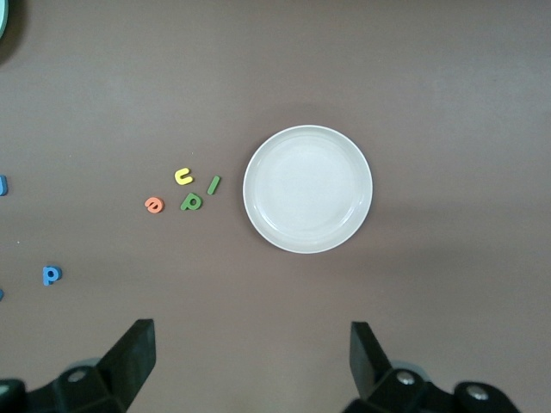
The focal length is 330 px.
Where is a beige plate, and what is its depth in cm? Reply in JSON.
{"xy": [307, 189], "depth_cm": 53.0}
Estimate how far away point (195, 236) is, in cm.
54.8
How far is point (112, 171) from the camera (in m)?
0.526
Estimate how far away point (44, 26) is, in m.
0.486
